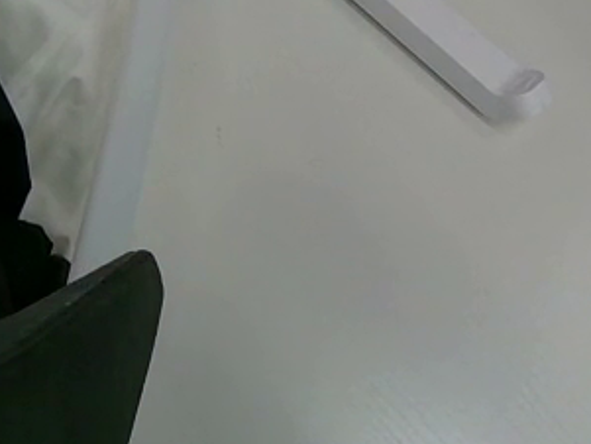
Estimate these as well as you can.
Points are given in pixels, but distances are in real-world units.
The Euclidean distance from the point at <216, 232> to the point at <112, 338> measures 25.6 cm.
Of the point at <224, 95> and the point at <112, 338>, the one in front from the camera's view is the point at <112, 338>.
Judging by eye, the point at <328, 209> is 39.2 cm from the camera.
Between the point at <576, 215> and the point at <73, 75>, the one more in the foreground is the point at <73, 75>.
Measured in 3D, the distance from the point at <576, 215> to the point at <372, 209> is 11.2 cm.
Measured from the camera, the point at <372, 209> is 39.3 cm away.
Straight-line distance, the point at <73, 75> to the point at <328, 209>: 13.8 cm.
From where the picture was taken, the point at <216, 232> is about 38.5 cm away.
